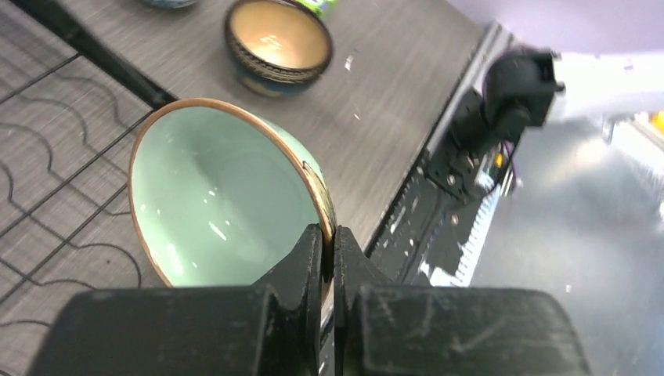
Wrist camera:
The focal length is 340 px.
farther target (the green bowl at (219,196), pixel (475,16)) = pixel (475,16)
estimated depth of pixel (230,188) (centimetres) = 19.8
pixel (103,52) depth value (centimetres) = 29.9
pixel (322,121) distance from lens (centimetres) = 43.0
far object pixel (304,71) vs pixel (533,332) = pixel (304,71)
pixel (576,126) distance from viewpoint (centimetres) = 62.4
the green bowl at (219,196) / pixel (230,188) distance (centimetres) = 0.9
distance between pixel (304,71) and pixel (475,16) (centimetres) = 46.0
